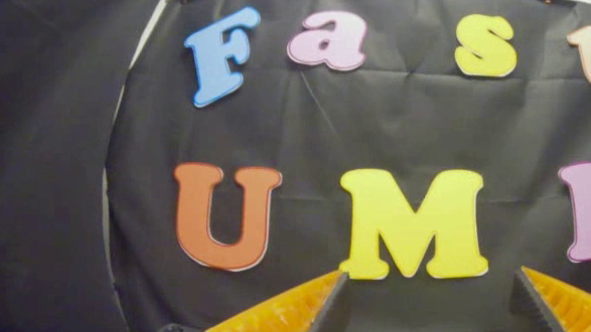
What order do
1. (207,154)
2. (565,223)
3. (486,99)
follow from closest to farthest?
1. (565,223)
2. (486,99)
3. (207,154)

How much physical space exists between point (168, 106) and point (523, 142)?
1.056 metres

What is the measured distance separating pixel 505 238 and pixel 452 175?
0.732 feet

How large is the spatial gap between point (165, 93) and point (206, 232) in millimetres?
523

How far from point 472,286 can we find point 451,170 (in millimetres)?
330

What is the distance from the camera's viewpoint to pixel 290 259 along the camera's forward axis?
0.762 meters

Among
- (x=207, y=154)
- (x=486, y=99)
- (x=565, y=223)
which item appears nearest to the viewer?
(x=565, y=223)

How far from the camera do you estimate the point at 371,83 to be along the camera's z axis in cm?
82.7

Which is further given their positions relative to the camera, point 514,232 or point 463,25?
point 463,25

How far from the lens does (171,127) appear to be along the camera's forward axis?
0.960 metres

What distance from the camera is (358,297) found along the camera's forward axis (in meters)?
0.691

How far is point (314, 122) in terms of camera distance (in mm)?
846

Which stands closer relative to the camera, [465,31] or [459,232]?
[459,232]

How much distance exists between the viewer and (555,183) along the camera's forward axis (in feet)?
2.000

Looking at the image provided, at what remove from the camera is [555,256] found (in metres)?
0.556

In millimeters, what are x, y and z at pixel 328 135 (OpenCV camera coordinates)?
(84, -89, 827)

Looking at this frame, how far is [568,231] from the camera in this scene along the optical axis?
559 millimetres

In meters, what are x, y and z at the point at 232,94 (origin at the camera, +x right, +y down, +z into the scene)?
(-0.202, -0.231, 0.937)

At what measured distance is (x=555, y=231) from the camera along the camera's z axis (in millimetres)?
574

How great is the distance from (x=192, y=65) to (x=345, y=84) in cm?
54.7

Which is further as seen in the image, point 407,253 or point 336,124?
point 336,124

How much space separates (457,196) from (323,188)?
325mm

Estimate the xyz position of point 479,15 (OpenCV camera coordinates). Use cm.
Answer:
(53.2, -55.3, 79.2)
